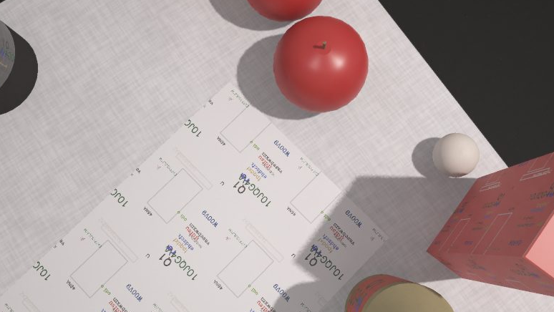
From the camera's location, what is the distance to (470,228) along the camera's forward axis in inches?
14.34

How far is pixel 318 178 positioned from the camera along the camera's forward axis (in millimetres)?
449

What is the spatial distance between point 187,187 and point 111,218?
7.5 cm

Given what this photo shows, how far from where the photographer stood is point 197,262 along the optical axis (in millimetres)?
437

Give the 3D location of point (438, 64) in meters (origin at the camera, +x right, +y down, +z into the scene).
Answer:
(0.460, -0.262, 1.368)

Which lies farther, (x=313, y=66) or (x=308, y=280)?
(x=308, y=280)

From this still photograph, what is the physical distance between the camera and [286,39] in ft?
1.329

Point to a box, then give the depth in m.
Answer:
[536, 225], 0.266 m

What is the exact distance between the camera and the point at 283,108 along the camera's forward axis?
462 mm

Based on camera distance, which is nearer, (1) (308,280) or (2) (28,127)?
(1) (308,280)

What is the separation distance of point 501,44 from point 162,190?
1.242 m

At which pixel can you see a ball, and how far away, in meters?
(456, 154), 0.411 meters

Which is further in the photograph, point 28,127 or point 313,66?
point 28,127

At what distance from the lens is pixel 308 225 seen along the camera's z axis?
44.1 centimetres

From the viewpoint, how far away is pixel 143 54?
18.66 inches

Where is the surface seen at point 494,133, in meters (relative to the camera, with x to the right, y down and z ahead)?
(0.604, -0.063, 1.329)

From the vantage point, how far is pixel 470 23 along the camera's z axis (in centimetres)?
138.8

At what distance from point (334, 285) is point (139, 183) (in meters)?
0.201

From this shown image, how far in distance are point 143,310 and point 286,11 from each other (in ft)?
0.967
